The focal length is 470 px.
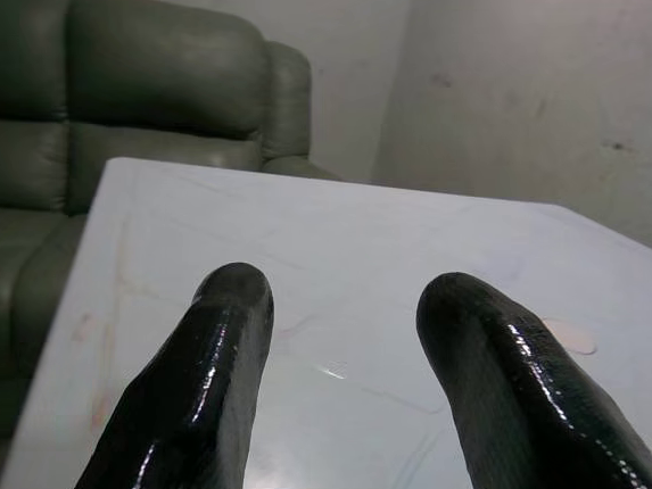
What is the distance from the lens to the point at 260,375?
0.092 meters

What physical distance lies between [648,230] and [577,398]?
38.00 inches

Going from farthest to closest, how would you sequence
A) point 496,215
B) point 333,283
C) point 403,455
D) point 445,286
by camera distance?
point 496,215
point 333,283
point 403,455
point 445,286

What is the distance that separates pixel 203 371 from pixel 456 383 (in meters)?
0.049

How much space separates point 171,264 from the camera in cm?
36.9

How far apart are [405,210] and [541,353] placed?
2.175 ft

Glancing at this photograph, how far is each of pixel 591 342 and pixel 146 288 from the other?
0.360 m

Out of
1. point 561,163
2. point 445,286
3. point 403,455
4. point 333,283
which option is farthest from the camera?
point 561,163

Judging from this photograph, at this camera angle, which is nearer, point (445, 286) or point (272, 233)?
point (445, 286)

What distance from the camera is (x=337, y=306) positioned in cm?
35.8

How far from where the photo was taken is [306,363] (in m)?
0.287

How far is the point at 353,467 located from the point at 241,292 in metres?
0.172

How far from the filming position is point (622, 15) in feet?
2.937

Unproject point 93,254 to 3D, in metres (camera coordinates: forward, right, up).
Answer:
(0.360, -0.184, -0.008)

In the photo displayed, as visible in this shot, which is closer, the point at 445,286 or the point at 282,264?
the point at 445,286

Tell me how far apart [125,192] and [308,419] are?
360 millimetres

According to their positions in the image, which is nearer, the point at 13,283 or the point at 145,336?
the point at 145,336

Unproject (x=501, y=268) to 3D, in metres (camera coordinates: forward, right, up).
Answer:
(0.506, 0.191, -0.027)

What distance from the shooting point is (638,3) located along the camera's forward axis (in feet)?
2.860

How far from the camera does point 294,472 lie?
212 millimetres

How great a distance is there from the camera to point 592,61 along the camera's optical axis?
945mm

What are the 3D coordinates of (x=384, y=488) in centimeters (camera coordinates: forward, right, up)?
(21.3, 2.7, -11.4)

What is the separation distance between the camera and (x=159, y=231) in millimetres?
426
